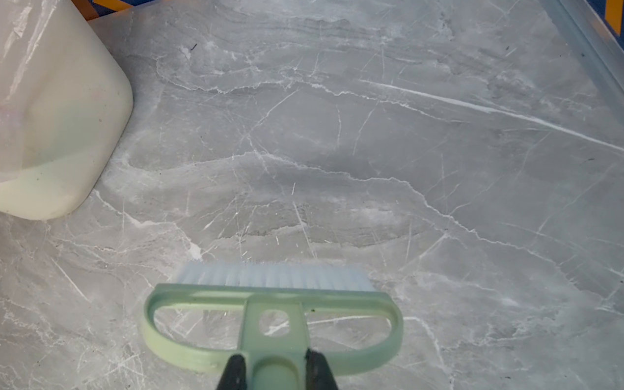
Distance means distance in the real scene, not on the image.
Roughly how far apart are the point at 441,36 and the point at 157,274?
356 mm

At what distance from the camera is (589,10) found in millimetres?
404

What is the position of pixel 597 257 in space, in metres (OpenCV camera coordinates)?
(0.205, 0.042, 0.269)

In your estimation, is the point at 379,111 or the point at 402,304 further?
the point at 379,111

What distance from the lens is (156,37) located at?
39.7 centimetres

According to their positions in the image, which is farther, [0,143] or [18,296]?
[18,296]

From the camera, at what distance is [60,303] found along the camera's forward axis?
28.9 centimetres

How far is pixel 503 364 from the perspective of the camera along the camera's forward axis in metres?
0.25

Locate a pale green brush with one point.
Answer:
(264,300)

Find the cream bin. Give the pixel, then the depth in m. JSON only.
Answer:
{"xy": [45, 126], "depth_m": 0.251}

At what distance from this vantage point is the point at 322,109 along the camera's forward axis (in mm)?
335

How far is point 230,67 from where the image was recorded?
367mm

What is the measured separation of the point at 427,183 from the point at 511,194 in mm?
63

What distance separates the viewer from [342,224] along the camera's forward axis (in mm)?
293

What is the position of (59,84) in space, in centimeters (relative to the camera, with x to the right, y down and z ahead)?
(-21.4, -8.7, 25.3)

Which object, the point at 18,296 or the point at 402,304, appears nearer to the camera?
the point at 402,304

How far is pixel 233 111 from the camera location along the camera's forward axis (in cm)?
34.5

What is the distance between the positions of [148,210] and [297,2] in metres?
0.28

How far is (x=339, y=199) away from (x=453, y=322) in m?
0.12
